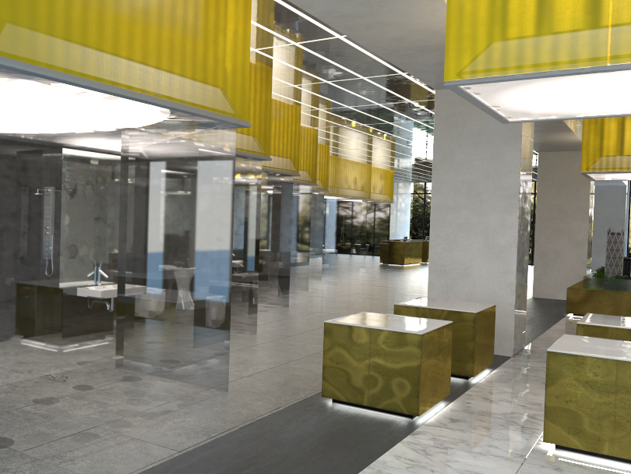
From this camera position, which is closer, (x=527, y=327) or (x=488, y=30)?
(x=488, y=30)

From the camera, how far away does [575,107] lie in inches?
404

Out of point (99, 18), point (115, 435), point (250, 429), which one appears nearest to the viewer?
point (99, 18)

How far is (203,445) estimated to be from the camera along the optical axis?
735 cm

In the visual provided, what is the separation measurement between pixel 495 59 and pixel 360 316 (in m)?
4.03

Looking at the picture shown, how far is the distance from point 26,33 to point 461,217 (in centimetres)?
1083

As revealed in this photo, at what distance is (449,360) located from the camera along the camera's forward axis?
10.4 metres

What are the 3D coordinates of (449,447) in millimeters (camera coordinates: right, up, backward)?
(1434, -2389, -8295)

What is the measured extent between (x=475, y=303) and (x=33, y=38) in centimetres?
951

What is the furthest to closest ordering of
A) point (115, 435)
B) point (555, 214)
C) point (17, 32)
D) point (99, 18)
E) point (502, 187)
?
1. point (555, 214)
2. point (502, 187)
3. point (115, 435)
4. point (99, 18)
5. point (17, 32)

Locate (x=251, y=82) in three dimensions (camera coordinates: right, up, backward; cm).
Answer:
(-132, 325, -1417)

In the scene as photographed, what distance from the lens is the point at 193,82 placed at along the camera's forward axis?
8413 mm

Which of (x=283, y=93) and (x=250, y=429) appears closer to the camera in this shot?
(x=250, y=429)

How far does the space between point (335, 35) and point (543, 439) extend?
7494 millimetres

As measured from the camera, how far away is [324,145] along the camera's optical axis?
2980cm

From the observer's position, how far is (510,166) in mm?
14661

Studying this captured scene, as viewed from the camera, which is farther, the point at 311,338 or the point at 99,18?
the point at 311,338

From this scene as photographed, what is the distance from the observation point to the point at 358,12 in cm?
953

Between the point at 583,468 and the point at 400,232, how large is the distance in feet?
150

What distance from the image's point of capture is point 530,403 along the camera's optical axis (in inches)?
427

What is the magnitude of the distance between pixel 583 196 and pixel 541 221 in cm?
155

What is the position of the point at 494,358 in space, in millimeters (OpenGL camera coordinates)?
(3273, -2337, -14362)

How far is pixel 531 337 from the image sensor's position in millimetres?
17556
